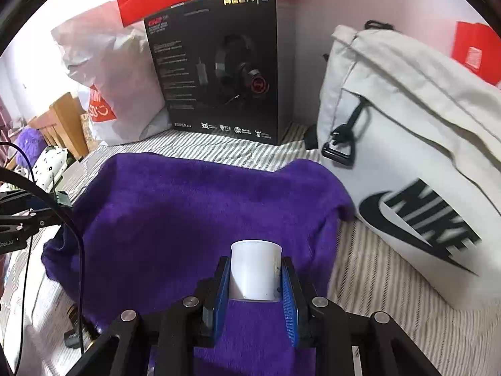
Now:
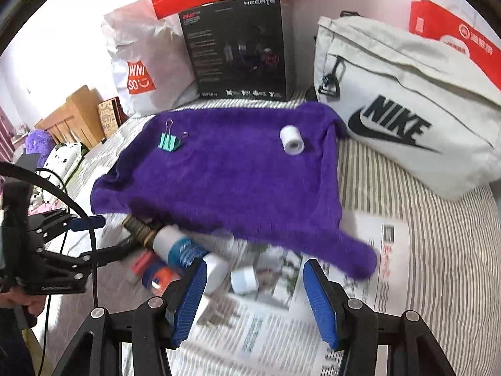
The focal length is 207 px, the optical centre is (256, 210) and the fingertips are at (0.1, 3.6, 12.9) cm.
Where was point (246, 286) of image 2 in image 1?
out of view
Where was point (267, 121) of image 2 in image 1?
[241, 188]
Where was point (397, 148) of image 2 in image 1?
[421, 255]
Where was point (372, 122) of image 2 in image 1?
[396, 216]
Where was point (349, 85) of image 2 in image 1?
[372, 149]
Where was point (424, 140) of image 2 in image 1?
[463, 258]
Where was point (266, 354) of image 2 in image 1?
out of view
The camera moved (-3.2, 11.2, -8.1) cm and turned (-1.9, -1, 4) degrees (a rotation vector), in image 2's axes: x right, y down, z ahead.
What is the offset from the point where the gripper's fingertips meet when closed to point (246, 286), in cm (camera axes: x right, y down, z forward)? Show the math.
Same point in image 1: out of view, so can't triangulate
Depth by eye ≈ 17.2 cm
Right of the camera ≈ -0.9 cm
Down from the camera ≈ 6.7 cm
Offset = (right, down, depth) - fingertips = (-0.9, 6.7, 17.2) - (0.1, 3.6, 12.9) = (-1.0, 3.1, 4.3) cm
Would closing now pinch that exact spot? no
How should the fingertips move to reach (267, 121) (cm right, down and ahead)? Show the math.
Same point in image 1: (241, 188)
Lens distortion: too large to triangulate
Depth by eye ≈ 31.1 cm
Right of the camera ≈ 1.8 cm
Down from the camera ≈ -14.2 cm
Offset = (right, down, depth) - fingertips = (1.8, -14.2, 31.1) - (0.1, 3.6, 12.9) = (1.7, -17.8, 18.2) cm
Would closing now pinch that exact spot? no
